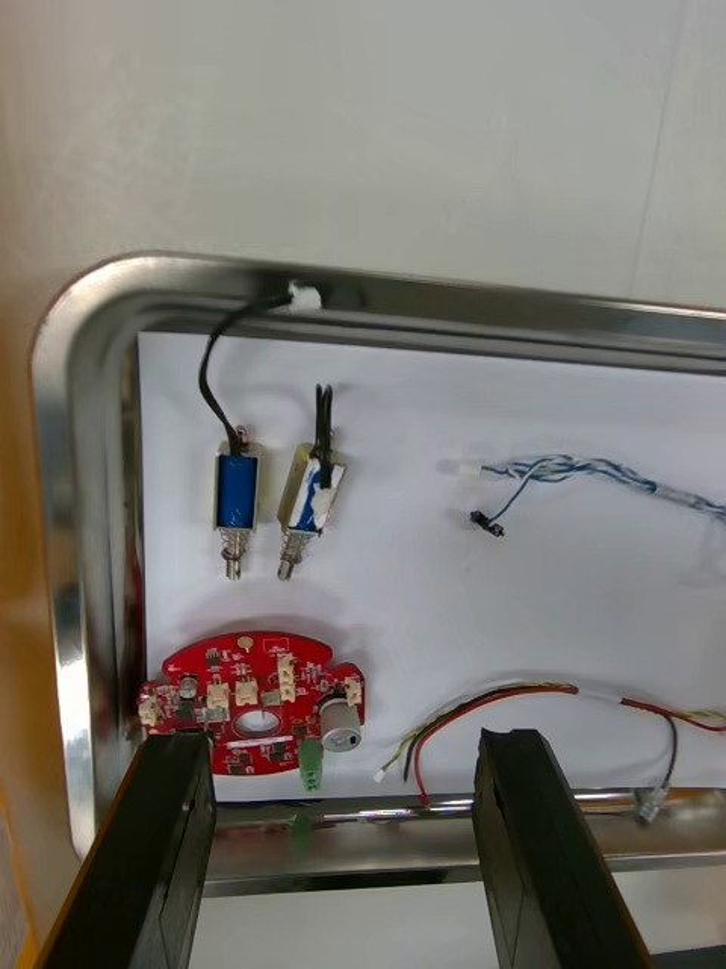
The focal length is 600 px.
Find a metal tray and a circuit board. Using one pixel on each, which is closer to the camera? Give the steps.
Metal tray: pixel (83, 358), depth ≈ 17.4 cm
Circuit board: pixel (253, 704), depth ≈ 23.9 cm
Depths: 17.4 < 23.9
Answer: metal tray
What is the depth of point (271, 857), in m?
0.260
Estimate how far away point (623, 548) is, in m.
0.254
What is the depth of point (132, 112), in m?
0.176
